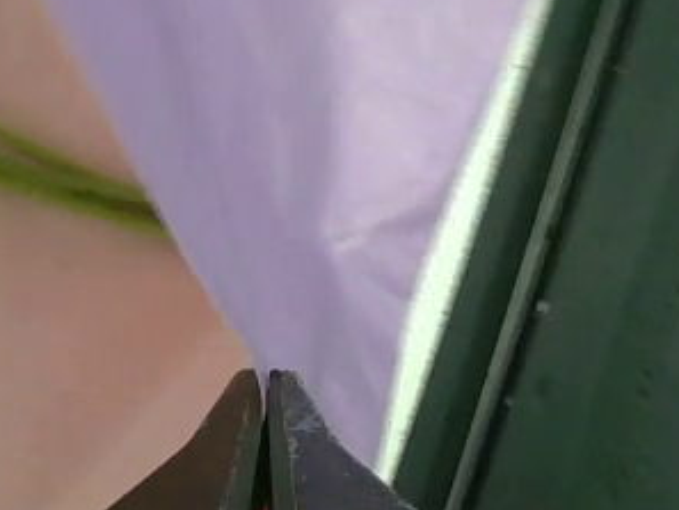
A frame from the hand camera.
(1) I'm trying to tell which is farther from the camera, the point at <179, 51> or the point at <552, 490>.
Solution: the point at <552, 490>
(2) I'm trying to tell which is farther from the camera, the point at <53, 177> or the point at <478, 202>.
Solution: the point at <478, 202>
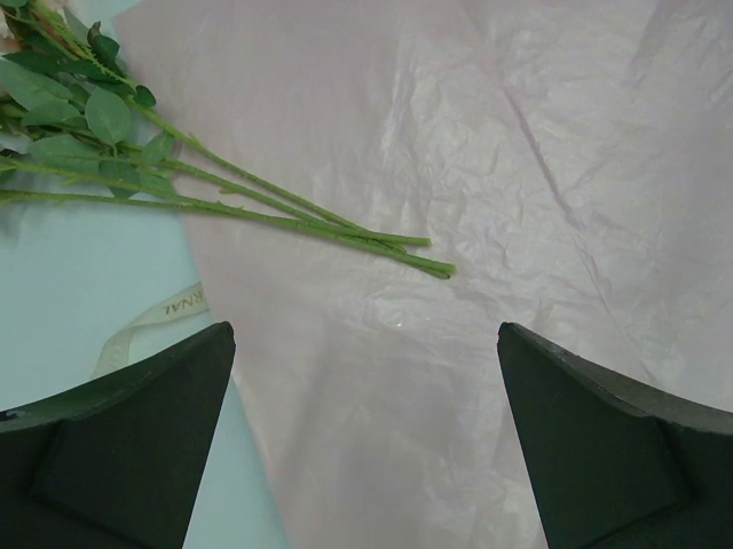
(3) I'm trying to tell which is farther from the camera, the point at <449, 248> or the point at <83, 405>.
Solution: the point at <449, 248>
(4) I'm trying to tell which is farther from the camera, the point at <507, 445> or the point at <184, 47>.
Solution: the point at <184, 47>
